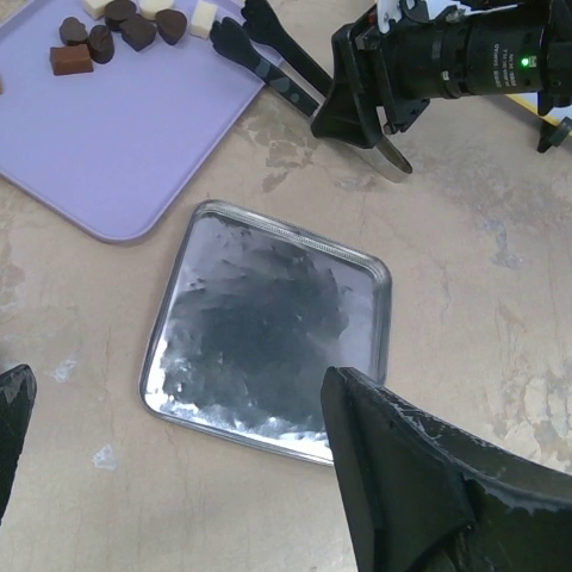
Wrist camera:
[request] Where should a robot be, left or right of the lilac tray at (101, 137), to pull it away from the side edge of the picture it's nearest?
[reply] right
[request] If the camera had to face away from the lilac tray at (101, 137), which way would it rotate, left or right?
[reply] right
